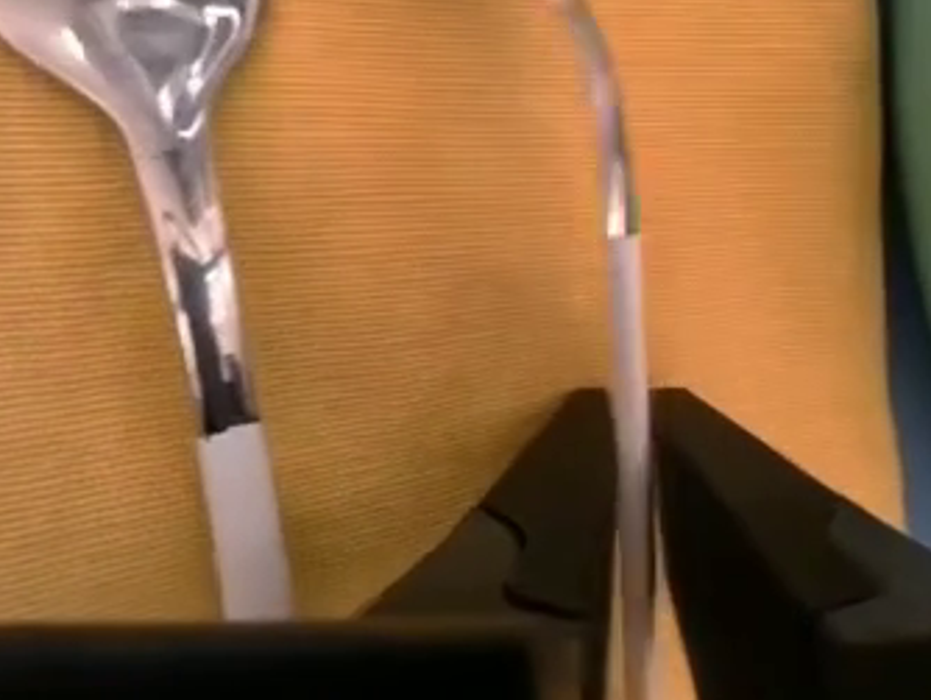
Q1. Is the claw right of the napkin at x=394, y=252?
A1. Yes

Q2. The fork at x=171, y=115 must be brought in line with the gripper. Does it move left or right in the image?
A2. Right

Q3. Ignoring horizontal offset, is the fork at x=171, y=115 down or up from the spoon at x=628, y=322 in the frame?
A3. Up

